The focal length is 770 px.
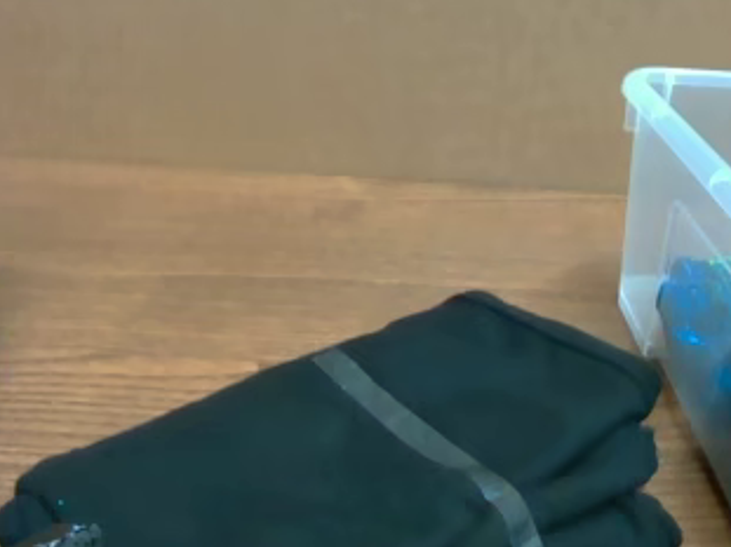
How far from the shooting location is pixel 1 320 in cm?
44.3

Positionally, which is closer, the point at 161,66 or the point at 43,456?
the point at 43,456

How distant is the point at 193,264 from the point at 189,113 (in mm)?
169

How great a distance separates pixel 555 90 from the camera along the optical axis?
574mm

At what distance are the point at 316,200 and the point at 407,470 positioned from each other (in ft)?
1.091

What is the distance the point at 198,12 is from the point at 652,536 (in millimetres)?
475

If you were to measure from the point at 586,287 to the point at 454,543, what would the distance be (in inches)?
10.43

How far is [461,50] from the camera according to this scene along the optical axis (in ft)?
1.866

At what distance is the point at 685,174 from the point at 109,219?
0.387 m

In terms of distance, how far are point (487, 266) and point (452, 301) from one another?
10.4 cm

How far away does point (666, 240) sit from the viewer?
36.2 cm

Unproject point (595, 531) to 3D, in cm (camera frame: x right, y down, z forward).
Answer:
(8.4, 9.4, 26.7)

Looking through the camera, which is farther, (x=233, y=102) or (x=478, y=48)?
(x=233, y=102)

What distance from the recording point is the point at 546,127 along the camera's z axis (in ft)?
1.930

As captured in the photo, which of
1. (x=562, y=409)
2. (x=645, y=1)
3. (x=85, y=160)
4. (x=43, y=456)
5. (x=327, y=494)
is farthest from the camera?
(x=85, y=160)

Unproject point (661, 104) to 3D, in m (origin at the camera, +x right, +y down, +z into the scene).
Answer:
(0.145, -0.083, 0.362)

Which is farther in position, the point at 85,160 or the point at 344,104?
the point at 85,160

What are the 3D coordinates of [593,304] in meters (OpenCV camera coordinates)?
(0.140, 0.019, 0.456)

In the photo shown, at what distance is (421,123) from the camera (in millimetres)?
598

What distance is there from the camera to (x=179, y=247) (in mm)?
518

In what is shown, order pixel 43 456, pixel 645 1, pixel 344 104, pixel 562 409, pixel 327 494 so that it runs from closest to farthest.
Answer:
pixel 327 494 → pixel 562 409 → pixel 43 456 → pixel 645 1 → pixel 344 104

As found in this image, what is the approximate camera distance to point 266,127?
24.19 inches

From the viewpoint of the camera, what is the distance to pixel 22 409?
376mm
